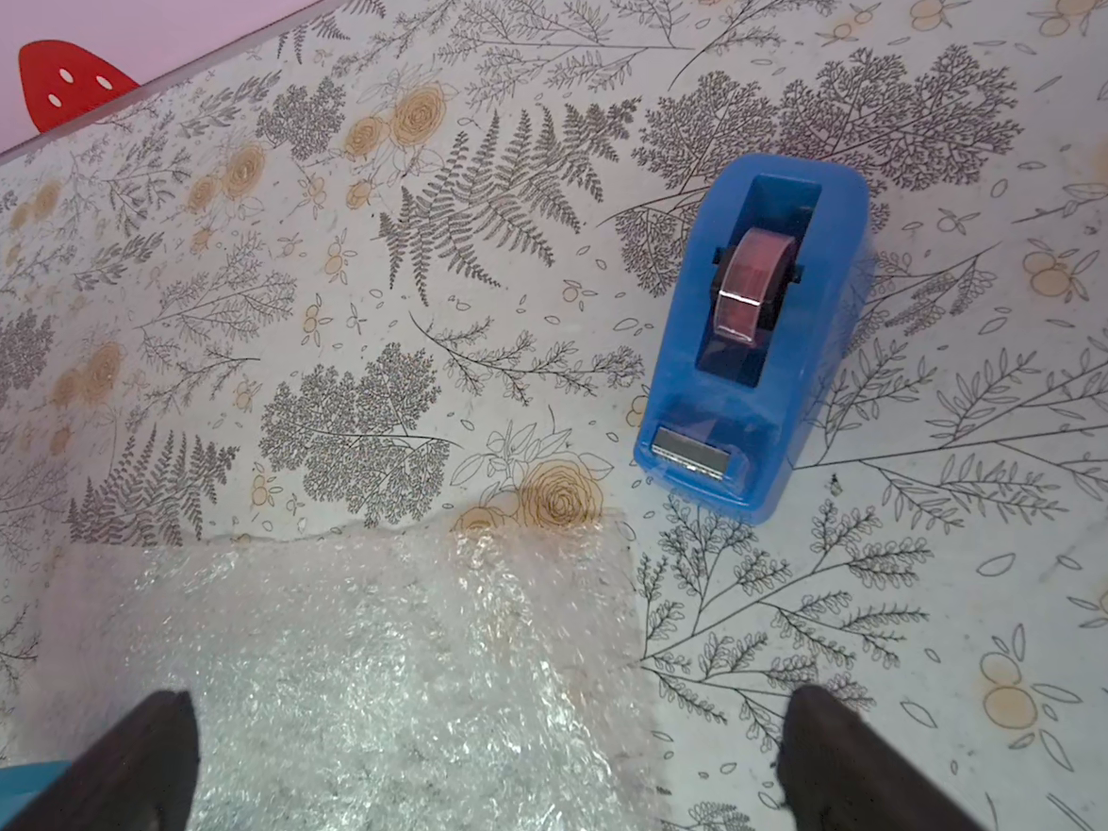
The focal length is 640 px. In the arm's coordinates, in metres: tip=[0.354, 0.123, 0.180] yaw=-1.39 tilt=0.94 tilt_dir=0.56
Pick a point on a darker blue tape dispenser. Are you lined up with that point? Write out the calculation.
Darker blue tape dispenser: at (773, 280)
Where the gripper would land if it went straight down: (693, 684)
Error right in the picture ~ 0.049 m
Error up in the picture ~ 0.117 m
Picture right, in the arm's axes = (cos(yaw), sin(yaw)) = (cos(-1.39), sin(-1.39)) = (0.180, -0.984)
Picture up, in the arm's axes = (-sin(yaw), cos(yaw)) = (0.984, 0.180)
Move = error right * picture right + error up * picture up = 0.049 * (0.180, -0.984) + 0.117 * (0.984, 0.180) = (0.124, -0.027) m
New position = tip + move = (0.354, 0.123) + (0.124, -0.027) = (0.478, 0.096) m
Length of the move = sqrt(0.124**2 + (-0.027)**2) = 0.127 m
Lined up (within 0.02 m)? 0.127 >= 0.02, so no
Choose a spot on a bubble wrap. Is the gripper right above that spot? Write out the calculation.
Bubble wrap: at (409, 673)
Where the gripper would land if it went straight down: (693, 684)
Error right in the picture ~ -0.124 m
Error up in the picture ~ 0.000 m
Picture right, in the arm's axes = (cos(yaw), sin(yaw)) = (cos(-1.39), sin(-1.39)) = (0.180, -0.984)
Picture up, in the arm's axes = (-sin(yaw), cos(yaw)) = (0.984, 0.180)
Move = error right * picture right + error up * picture up = -0.124 * (0.180, -0.984) + 0.000 * (0.984, 0.180) = (-0.022, 0.122) m
New position = tip + move = (0.354, 0.123) + (-0.022, 0.122) = (0.332, 0.245) m
Length of the move = sqrt((-0.022)**2 + 0.122**2) = 0.124 m
Lined up (within 0.02 m)? 0.124 >= 0.02, so no
